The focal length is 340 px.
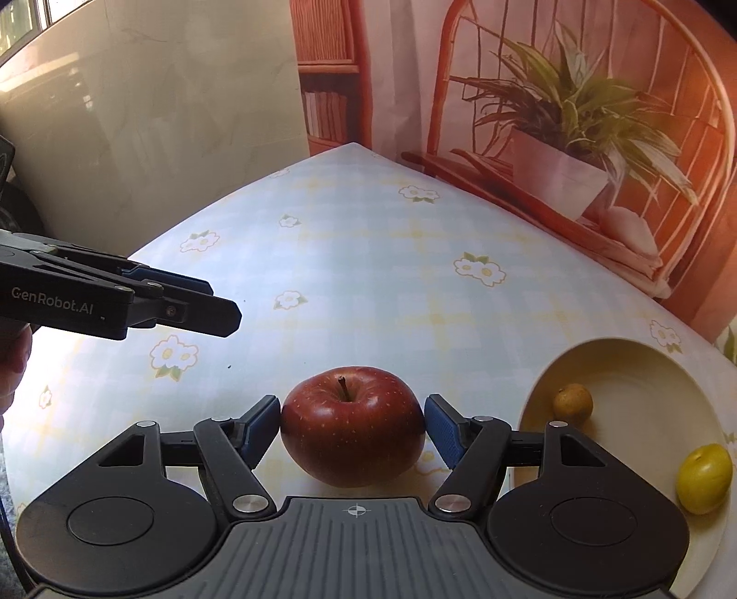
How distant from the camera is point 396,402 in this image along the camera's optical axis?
0.123 m

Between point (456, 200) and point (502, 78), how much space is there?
192 millimetres

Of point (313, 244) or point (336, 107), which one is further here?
point (336, 107)

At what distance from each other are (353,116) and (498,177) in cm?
28.9

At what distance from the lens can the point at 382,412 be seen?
119mm

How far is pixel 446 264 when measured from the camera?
0.287 metres

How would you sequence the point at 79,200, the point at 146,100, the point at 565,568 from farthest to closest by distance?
the point at 79,200
the point at 146,100
the point at 565,568

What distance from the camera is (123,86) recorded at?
1.988 feet

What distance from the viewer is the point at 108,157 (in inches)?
29.40

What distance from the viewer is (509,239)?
313 millimetres

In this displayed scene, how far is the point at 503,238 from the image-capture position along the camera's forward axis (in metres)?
0.313

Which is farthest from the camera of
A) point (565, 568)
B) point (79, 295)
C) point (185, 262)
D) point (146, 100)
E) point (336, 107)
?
point (146, 100)

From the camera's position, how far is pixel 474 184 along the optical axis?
1.564ft

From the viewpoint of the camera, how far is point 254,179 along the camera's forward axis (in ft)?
3.076

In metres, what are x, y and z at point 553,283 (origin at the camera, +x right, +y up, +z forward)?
(0.181, 0.034, 0.270)

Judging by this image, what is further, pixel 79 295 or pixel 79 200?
pixel 79 200

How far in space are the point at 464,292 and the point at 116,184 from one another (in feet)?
3.487

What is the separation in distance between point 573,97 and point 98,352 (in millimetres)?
564

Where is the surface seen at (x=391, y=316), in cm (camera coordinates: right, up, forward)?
(2.9, 0.4, 25.2)

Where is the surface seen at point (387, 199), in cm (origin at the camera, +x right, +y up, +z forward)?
(4.0, 13.4, 36.4)

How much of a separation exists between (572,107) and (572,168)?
0.264 feet

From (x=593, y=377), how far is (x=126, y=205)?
1193 millimetres

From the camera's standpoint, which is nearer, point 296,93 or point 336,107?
point 336,107
